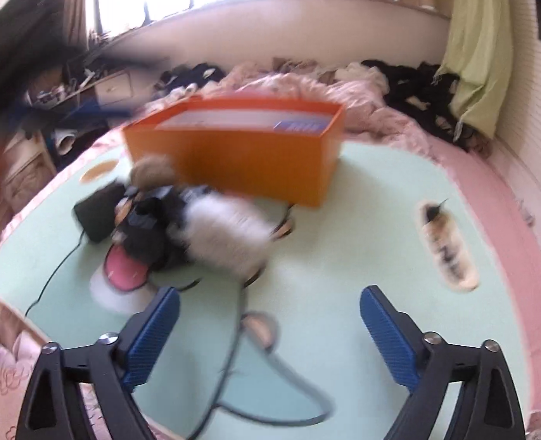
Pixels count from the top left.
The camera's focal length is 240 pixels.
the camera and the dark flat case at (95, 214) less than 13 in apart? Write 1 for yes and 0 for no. 1
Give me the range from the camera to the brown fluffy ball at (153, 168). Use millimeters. It's about 180 mm away.
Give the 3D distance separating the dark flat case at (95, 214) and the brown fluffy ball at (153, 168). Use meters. Estimated: 0.065 m.
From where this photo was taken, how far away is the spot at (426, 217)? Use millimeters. About 188 mm from the camera.
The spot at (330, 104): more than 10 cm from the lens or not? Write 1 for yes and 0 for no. 1
